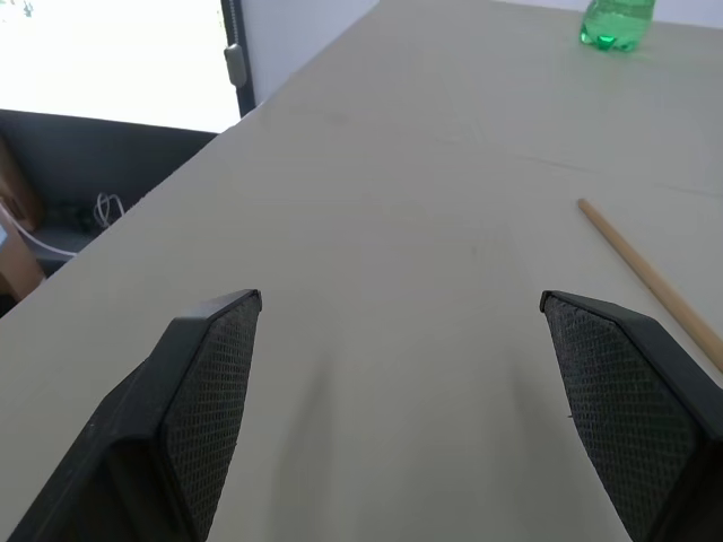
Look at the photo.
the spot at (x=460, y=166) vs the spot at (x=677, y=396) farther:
the spot at (x=460, y=166)
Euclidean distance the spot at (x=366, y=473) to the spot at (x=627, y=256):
16.5 cm
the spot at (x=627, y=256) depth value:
21.2 cm
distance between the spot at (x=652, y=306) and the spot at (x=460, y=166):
13.2 cm
